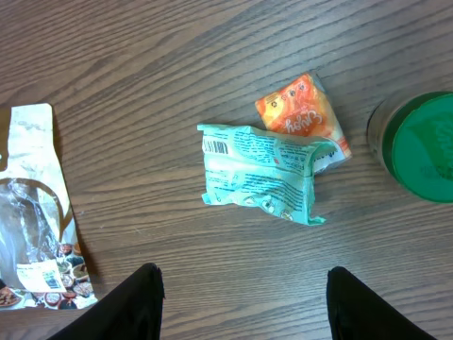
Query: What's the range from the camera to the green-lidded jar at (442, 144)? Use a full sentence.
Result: The camera is separated from the green-lidded jar at (442, 144) by 178 millimeters.
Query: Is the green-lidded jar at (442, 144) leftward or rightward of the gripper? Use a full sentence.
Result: Aligning the TCP with the green-lidded jar at (442, 144) requires a shift to the right.
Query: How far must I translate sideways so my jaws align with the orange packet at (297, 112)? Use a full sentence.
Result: Relative to the jaws, the side-to-side position of the orange packet at (297, 112) is 35 millimeters right.
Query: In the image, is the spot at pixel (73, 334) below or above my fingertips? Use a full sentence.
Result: In the image, the spot at pixel (73, 334) is below the fingertips.
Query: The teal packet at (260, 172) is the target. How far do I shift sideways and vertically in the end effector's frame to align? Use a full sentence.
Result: The sideways and vertical offset from the gripper's axis to the teal packet at (260, 172) is 5 millimeters right and 36 millimeters down.
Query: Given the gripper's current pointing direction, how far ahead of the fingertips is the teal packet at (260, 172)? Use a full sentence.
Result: Only counting the approach direction, the teal packet at (260, 172) is forward of the fingertip plane by 156 millimeters.
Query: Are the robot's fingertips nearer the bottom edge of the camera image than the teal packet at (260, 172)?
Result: Yes.
